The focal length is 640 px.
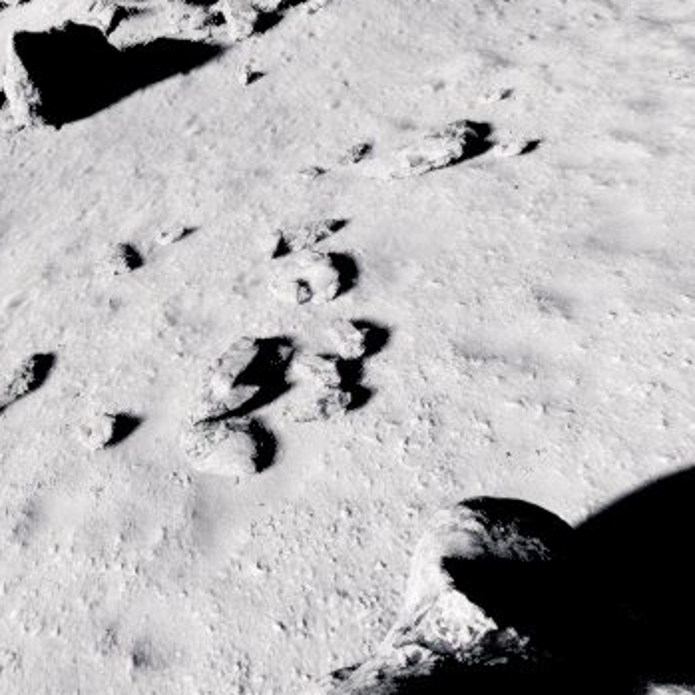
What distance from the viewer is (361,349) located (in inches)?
279

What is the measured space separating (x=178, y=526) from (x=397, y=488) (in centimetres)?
210

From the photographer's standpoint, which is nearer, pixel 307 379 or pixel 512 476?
pixel 512 476

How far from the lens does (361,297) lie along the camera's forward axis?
8.09 m

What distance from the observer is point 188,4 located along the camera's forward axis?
20.3m

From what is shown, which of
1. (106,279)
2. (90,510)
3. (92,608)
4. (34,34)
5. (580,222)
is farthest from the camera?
(34,34)

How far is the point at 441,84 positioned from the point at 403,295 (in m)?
7.40

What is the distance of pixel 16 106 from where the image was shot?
16350mm

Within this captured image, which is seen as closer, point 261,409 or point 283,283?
point 261,409

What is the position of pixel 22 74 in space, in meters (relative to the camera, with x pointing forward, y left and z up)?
(15.73, 8.22, 6.89)

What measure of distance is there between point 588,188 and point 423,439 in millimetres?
4776

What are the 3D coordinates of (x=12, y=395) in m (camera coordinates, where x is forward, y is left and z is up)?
(8.23, 4.46, -0.63)

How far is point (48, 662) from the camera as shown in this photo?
5.14 m

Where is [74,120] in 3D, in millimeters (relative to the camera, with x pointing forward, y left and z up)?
(16999, 7449, 6176)

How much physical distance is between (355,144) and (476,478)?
8357mm

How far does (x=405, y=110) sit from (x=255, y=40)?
24.4ft

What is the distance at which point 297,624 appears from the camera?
4.88m

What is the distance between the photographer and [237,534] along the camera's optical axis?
568 centimetres

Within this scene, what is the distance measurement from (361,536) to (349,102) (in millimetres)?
11071

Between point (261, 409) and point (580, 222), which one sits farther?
point (580, 222)

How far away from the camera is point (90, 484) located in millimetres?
6666

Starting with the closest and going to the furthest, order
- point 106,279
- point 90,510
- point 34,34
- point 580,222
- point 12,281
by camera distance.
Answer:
point 90,510
point 580,222
point 106,279
point 12,281
point 34,34

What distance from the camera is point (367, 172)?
424 inches
